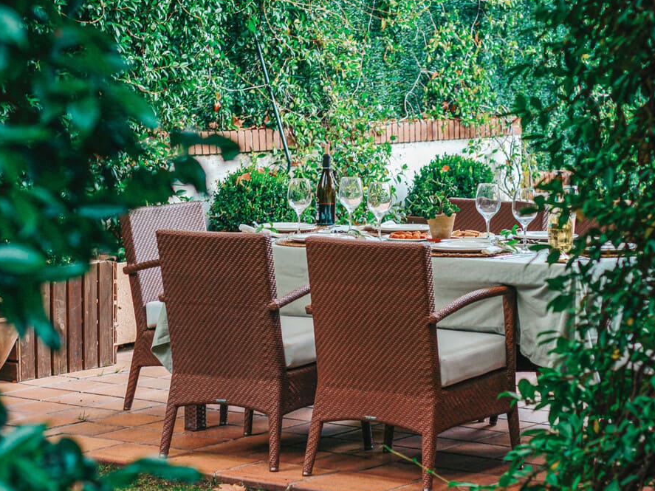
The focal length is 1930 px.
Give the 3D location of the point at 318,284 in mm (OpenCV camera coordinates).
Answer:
(-32, 143, 7061)

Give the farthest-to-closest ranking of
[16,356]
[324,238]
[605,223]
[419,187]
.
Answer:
[419,187] → [16,356] → [324,238] → [605,223]

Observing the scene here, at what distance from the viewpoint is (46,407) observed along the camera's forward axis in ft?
30.9

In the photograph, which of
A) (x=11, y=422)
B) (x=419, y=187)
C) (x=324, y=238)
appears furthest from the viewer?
(x=419, y=187)

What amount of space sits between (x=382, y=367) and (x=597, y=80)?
10.3 feet

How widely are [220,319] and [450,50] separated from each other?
1153 centimetres

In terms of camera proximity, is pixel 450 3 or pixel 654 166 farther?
pixel 450 3

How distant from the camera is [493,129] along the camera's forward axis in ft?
63.4

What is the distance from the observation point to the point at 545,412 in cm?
890

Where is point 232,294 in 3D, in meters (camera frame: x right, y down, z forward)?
(-0.36, 0.19, 7.39)

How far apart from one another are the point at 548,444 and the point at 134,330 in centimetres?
853

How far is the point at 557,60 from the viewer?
402 centimetres

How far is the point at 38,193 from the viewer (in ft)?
5.97

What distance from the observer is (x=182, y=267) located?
7.55 meters

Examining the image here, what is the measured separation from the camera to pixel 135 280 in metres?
9.11

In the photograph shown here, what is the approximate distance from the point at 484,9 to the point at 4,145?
18.2 metres

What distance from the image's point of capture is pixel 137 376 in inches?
358

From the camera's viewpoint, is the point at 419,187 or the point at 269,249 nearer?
the point at 269,249

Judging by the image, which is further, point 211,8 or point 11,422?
point 211,8

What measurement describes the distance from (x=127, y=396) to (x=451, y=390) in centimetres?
267

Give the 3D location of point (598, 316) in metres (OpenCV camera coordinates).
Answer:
(0.50, 0.13, 3.58)

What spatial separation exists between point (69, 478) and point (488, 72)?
58.0 ft

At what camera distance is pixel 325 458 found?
782cm
